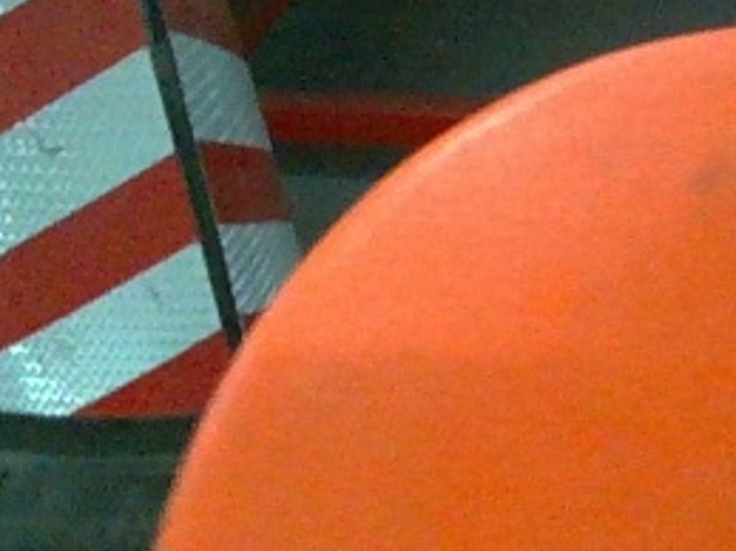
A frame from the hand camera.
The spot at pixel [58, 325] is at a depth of 0.816 m.
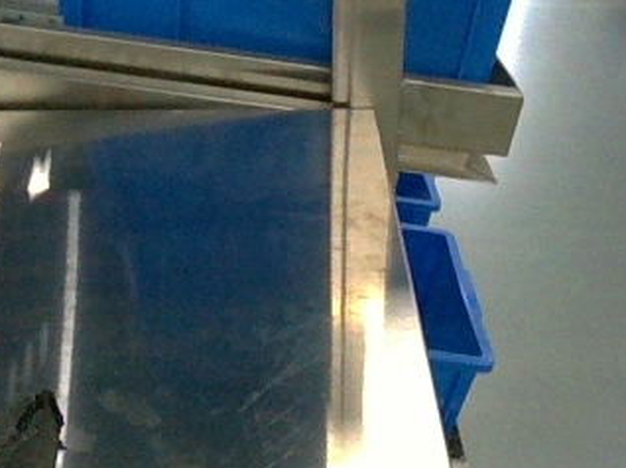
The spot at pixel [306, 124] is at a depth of 0.720 m.
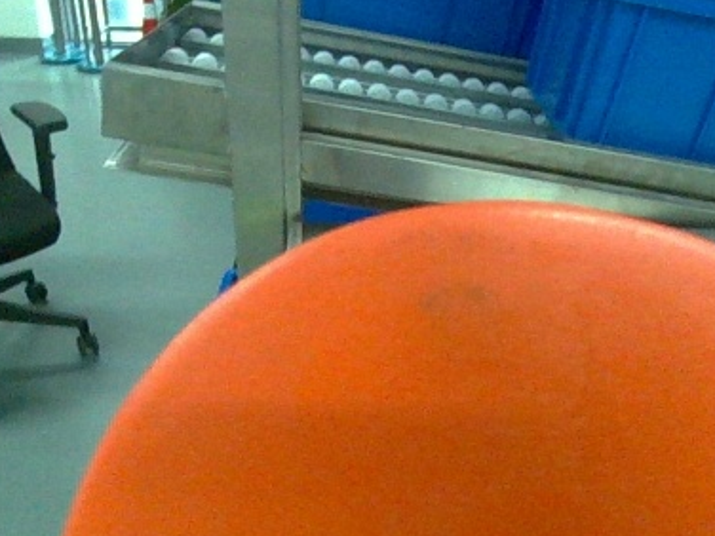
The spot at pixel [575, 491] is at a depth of 0.061 m.
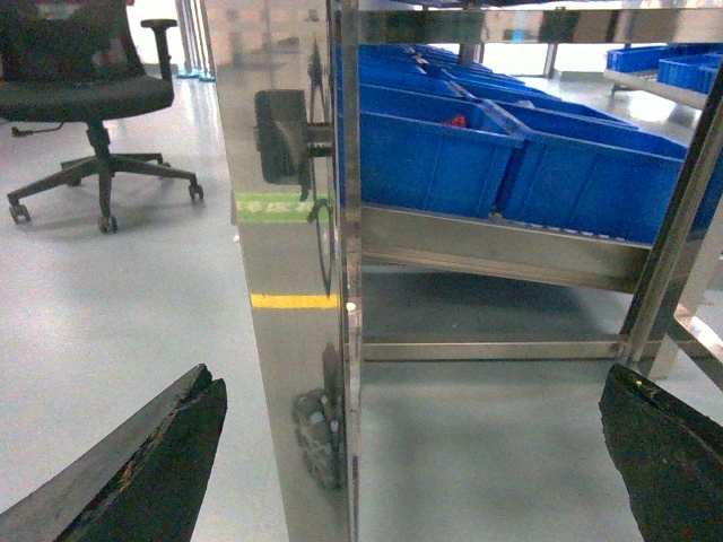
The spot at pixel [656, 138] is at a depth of 1.096 m.
